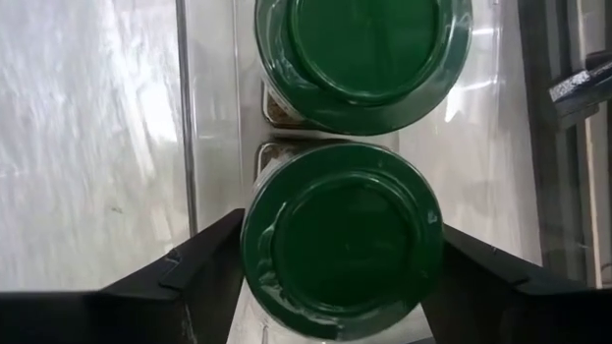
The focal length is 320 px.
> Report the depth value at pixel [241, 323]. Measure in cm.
19 cm
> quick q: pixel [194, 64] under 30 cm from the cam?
yes
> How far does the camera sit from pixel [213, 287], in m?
0.07 m
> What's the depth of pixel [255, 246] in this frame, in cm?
7 cm
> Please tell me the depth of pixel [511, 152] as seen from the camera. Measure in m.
0.20 m
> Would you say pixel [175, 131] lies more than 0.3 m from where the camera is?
no
